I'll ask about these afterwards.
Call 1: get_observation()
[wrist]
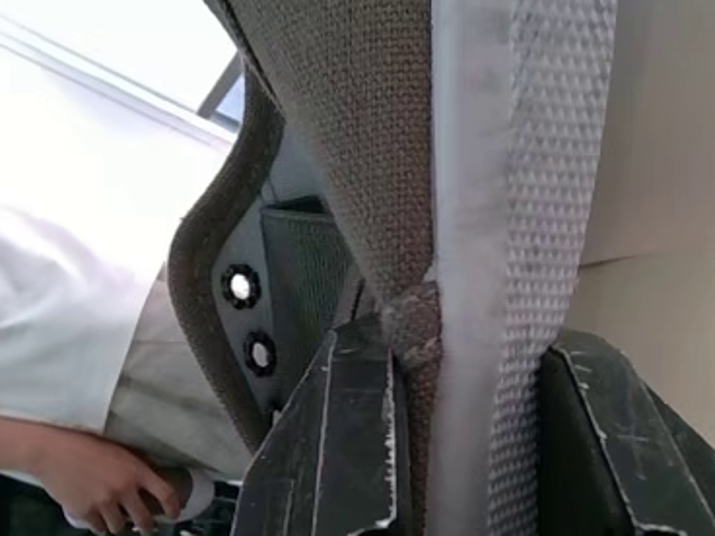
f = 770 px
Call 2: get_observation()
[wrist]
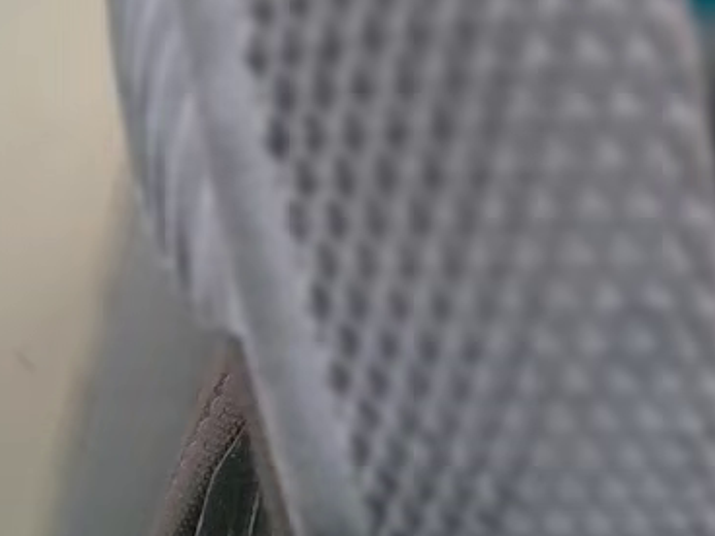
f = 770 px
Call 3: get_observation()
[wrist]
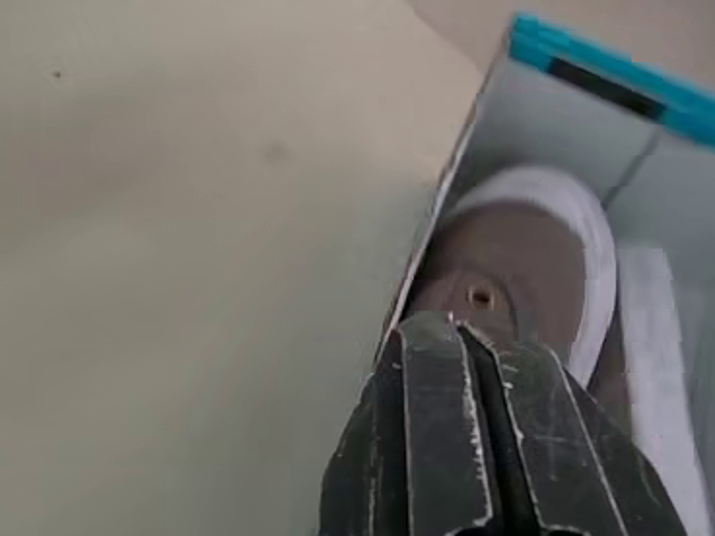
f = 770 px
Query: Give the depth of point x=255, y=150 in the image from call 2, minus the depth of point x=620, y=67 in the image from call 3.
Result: -164 mm
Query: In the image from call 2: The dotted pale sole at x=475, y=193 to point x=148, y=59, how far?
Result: approximately 32 mm
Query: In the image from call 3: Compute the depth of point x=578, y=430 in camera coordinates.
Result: approximately 67 mm
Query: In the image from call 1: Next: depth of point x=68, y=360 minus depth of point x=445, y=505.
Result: approximately 788 mm
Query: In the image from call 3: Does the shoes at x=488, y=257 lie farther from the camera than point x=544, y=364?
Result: yes
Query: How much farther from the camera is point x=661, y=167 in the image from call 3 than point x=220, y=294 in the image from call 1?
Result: 118 mm
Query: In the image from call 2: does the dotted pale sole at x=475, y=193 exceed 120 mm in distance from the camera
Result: no
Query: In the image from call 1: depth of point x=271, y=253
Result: approximately 133 mm
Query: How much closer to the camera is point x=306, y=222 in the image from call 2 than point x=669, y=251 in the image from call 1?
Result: 319 mm
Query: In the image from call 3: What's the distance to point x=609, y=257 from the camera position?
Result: approximately 217 mm
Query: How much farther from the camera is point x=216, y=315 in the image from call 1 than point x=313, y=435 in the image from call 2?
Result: 68 mm
